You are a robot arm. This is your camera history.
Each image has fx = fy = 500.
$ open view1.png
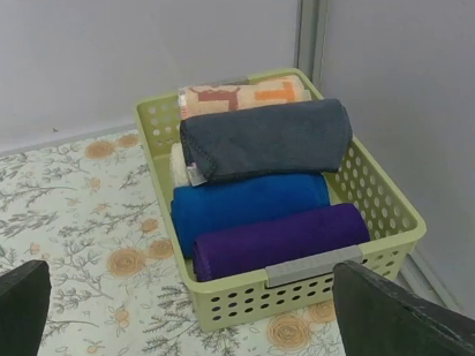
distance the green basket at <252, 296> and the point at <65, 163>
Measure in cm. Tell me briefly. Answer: 34.3 cm or so.
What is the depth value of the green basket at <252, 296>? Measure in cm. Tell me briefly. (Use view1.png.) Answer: Close to 42.5 cm.
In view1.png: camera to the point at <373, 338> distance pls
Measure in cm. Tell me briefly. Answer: Depth: 11.8 cm.
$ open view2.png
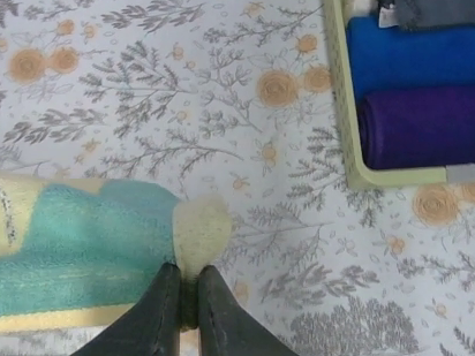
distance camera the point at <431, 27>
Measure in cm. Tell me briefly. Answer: 41.9 cm.
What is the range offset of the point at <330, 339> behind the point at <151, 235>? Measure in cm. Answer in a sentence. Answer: The point at <330, 339> is 29.6 cm farther back.
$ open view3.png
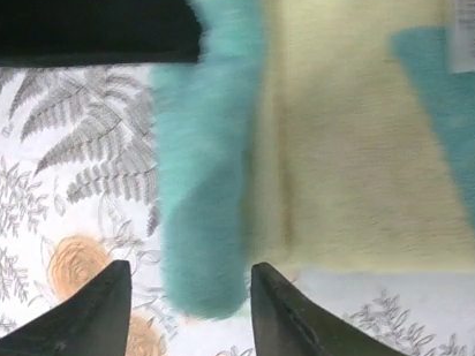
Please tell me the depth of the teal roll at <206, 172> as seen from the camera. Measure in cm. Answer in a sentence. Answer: It's about 17.2 cm away.
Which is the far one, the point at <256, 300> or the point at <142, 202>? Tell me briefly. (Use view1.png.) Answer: The point at <142, 202>.
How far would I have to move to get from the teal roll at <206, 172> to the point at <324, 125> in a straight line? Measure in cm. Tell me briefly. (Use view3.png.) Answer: Approximately 4.3 cm.
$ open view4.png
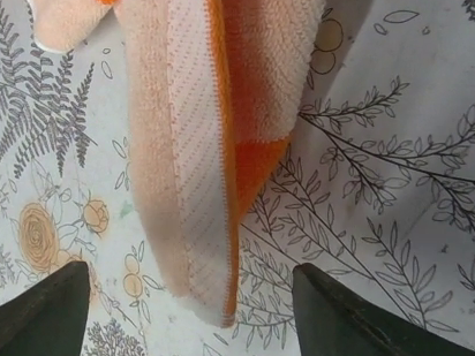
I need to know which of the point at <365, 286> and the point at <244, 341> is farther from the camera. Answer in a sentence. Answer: My answer is the point at <244, 341>.
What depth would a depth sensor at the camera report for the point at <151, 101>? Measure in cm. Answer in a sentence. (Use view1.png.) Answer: Its depth is about 58.0 cm.
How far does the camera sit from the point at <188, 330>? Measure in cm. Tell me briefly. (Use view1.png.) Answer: Close to 45.3 cm.
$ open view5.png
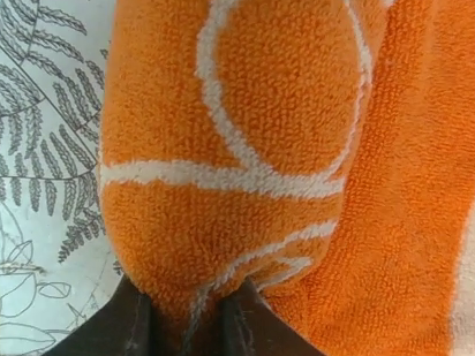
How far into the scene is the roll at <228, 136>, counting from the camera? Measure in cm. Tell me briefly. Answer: Estimated at 10.3 cm.
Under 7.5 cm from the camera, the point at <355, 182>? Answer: No
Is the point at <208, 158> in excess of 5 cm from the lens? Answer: Yes
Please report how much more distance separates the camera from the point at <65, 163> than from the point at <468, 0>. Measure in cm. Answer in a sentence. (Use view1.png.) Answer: The point at <65, 163> sits 20.2 cm further back.
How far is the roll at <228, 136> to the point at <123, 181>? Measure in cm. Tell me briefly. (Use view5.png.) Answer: About 2.5 cm, straight-line.
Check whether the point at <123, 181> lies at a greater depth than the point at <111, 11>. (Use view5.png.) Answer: No
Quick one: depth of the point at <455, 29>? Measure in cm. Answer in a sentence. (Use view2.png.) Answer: It's 43.0 cm away.
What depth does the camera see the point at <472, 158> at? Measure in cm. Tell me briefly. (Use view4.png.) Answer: Roughly 13.9 cm.
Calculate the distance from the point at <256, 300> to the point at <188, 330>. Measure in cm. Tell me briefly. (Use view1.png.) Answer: roughly 7.3 cm
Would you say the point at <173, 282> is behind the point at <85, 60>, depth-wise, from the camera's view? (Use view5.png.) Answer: No
